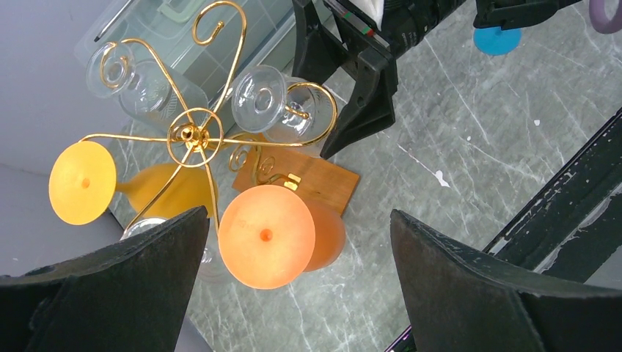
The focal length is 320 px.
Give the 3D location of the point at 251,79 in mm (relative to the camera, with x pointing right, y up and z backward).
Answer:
(-48, 80, -256)

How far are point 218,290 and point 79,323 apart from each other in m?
0.570

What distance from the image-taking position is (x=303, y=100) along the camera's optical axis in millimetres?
272

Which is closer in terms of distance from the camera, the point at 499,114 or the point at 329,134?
the point at 329,134

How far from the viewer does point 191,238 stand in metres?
0.129

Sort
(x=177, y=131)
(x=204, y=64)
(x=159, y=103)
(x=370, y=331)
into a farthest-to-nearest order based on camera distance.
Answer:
(x=370, y=331) → (x=204, y=64) → (x=159, y=103) → (x=177, y=131)

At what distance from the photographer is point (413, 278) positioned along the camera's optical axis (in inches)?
4.50

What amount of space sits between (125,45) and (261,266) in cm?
24.6

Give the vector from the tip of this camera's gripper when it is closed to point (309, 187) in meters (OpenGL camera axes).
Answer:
(0.006, 0.001, -0.417)

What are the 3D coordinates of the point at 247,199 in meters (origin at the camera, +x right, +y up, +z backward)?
(-0.047, -0.016, -0.240)

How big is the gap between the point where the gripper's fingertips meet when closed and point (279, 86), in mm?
135

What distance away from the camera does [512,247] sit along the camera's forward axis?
1.604 ft

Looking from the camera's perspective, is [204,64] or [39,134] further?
[39,134]

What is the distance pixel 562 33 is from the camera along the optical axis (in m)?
0.527

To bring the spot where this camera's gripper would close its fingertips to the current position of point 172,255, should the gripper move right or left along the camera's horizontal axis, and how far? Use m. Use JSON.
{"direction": "left", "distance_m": 0.043}

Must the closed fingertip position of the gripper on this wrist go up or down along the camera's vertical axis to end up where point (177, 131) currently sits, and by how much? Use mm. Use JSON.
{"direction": "up", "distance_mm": 57}

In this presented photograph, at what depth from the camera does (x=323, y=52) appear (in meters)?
0.316

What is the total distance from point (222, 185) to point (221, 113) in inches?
5.98

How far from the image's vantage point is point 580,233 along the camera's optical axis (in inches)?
18.42

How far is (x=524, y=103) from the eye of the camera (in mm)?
522

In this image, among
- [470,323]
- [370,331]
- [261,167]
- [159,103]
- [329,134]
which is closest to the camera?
[470,323]

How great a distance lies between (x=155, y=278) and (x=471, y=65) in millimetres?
608

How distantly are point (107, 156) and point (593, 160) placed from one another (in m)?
0.649

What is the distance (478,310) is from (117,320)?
3.49 inches

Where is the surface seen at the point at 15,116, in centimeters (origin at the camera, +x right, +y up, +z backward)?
(-52.8, 11.0, -56.1)

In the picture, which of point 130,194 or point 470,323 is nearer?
point 470,323

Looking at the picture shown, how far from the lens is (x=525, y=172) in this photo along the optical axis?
0.503 metres
